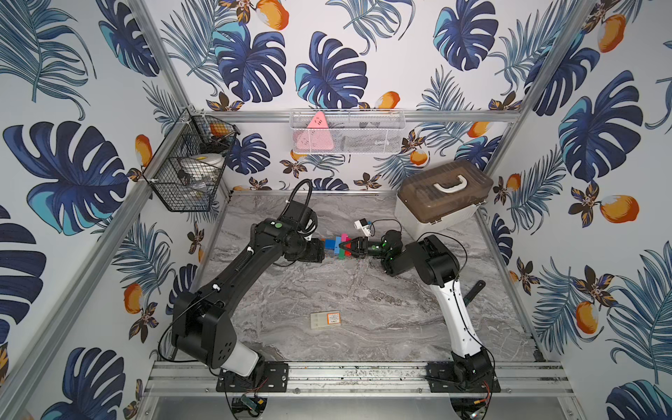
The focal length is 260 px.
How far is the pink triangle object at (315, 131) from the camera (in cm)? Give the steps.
Edge pixels: (315, 112), (315, 150)
Real span: about 12.7 cm
Apparent span = 150 - 112 = 38 px
Distance from the camera = focal length * real span / apparent span = 260 * 12.7 / 38 = 86.9 cm
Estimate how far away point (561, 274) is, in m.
0.788
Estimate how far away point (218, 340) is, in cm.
43.5
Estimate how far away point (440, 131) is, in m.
1.020
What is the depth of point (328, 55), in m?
0.810
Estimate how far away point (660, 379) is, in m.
0.534
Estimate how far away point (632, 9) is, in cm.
60.6
